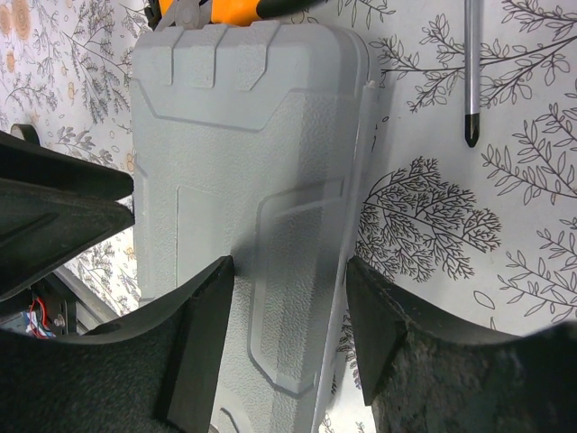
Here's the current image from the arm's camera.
hand lateral shift for the screwdriver at <470, 72> = right: 65 mm
tool tip to the screwdriver at <470, 72> along axis = 41 mm
